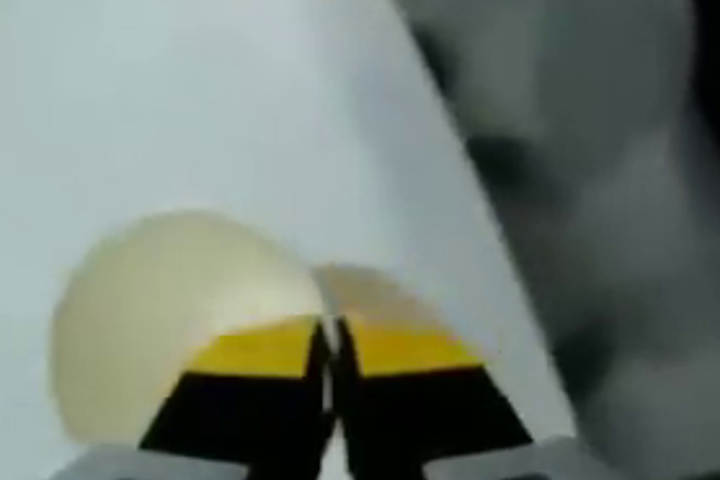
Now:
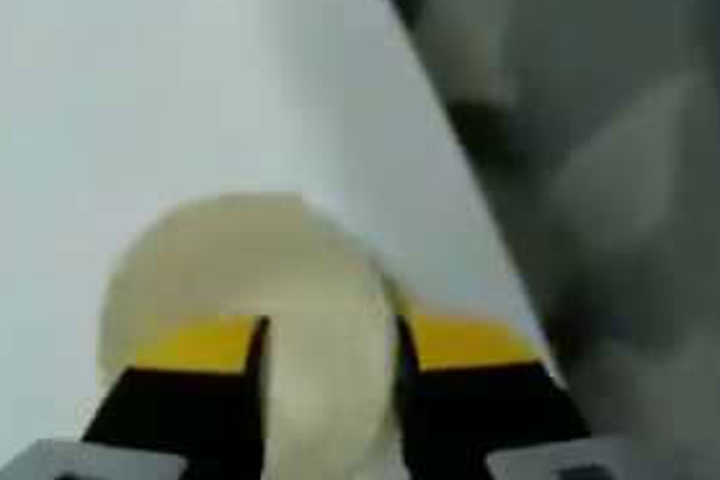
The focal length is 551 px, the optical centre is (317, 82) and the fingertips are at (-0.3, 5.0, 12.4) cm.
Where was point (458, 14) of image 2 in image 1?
[488, 71]
